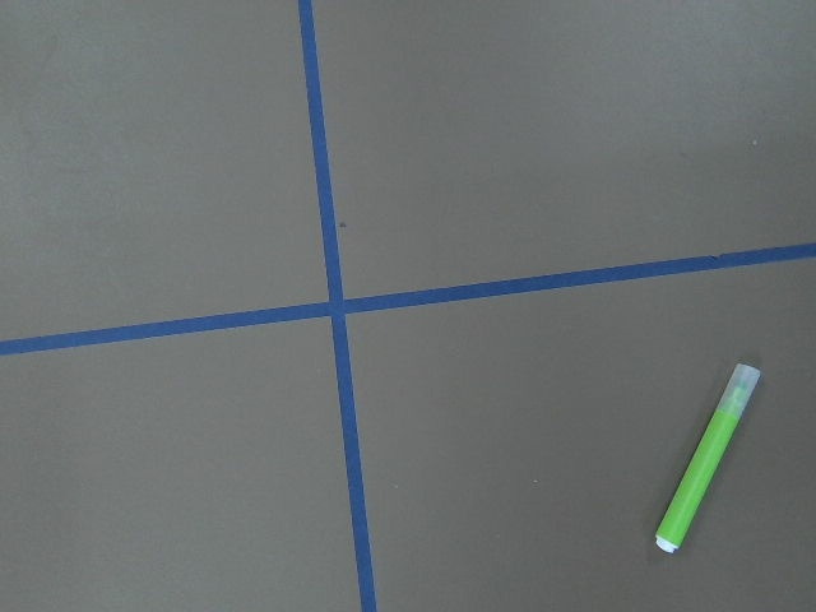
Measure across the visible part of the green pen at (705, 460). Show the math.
Actual size ≈ 13.7 cm
Edge pixels: (663, 550), (750, 366)
Apparent size = √((750 − 663)² + (550 − 366)²) = 204 px
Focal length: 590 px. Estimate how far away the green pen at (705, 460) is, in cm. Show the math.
Depth = focal length × actual size ÷ apparent size = 590 × 13.7 ÷ 204 = 39.6 cm
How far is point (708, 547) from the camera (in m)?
0.399
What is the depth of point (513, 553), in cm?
40.2
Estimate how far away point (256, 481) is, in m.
0.412
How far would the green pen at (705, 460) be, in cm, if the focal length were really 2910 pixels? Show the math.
Depth = focal length × actual size ÷ apparent size = 2910 × 13.7 ÷ 204 = 195.4 cm
